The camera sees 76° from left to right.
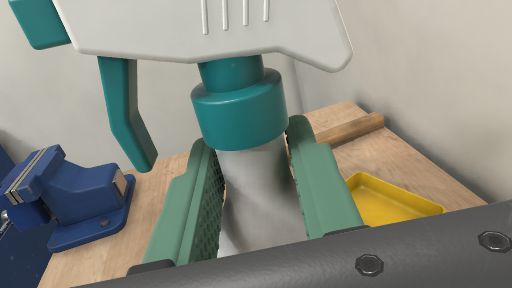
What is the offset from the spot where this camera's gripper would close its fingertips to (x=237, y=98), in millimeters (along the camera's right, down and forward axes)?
(-5, -15, -50)

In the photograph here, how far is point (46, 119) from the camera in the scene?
3.707 ft

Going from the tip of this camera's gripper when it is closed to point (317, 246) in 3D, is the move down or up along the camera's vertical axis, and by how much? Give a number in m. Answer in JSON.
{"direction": "down", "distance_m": 0.019}

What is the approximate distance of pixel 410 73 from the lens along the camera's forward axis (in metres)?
0.511

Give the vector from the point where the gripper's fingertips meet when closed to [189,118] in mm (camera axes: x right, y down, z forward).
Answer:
(-248, -96, 1076)

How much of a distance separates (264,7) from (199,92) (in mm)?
36

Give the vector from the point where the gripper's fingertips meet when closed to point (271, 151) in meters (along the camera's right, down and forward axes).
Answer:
(0.007, 0.002, -0.035)

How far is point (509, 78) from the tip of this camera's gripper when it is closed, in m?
0.332

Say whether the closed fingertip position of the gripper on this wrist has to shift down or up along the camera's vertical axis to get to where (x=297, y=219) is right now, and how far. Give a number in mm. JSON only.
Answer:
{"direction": "down", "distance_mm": 30}

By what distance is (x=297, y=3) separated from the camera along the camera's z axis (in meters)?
0.093

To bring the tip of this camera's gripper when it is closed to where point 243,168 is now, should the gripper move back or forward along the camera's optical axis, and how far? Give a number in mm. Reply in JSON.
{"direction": "back", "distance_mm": 34}

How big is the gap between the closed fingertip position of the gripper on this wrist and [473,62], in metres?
0.354

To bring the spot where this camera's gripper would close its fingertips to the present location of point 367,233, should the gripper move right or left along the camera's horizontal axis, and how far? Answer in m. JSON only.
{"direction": "right", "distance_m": 0.022}

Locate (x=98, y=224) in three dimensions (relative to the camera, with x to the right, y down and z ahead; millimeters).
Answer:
(-264, 135, 551)

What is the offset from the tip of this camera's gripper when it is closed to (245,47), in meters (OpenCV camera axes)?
(-0.002, -0.029, -0.054)

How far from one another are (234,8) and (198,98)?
31 millimetres

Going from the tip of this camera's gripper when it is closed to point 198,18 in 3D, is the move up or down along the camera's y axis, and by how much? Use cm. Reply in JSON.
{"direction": "up", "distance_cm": 3.6}

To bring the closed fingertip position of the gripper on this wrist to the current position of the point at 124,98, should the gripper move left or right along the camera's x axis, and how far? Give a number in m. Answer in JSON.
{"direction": "left", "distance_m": 0.043}

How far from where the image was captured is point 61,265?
508 millimetres

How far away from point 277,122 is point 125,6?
5.7cm
